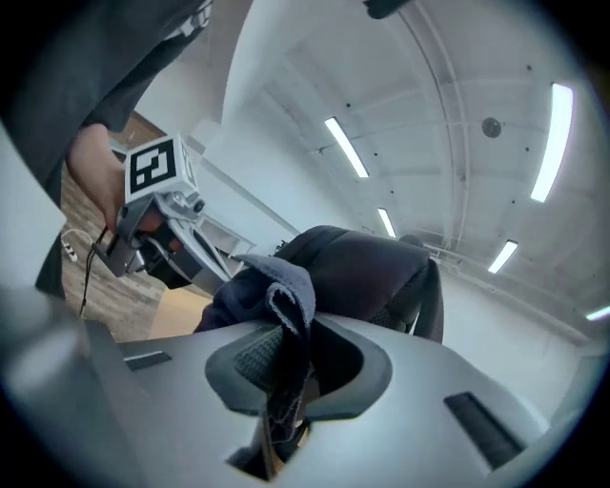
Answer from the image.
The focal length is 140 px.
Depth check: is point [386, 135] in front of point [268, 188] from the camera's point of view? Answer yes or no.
yes
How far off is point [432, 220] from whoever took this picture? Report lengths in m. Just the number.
2.87
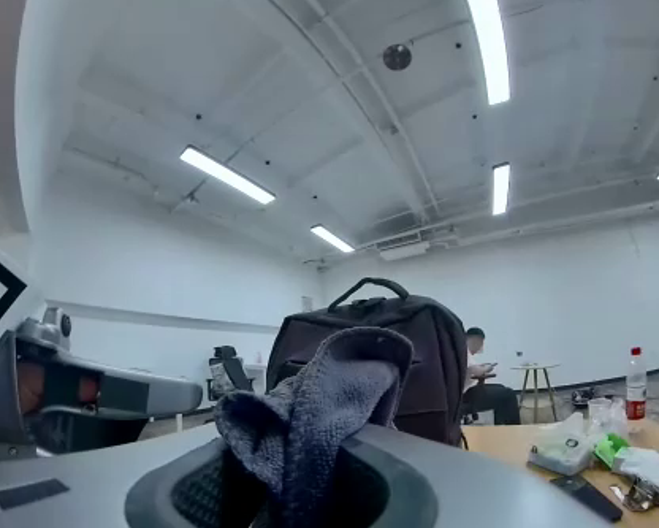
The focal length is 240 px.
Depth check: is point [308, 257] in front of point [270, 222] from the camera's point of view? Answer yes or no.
no
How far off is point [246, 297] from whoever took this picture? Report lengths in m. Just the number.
4.08
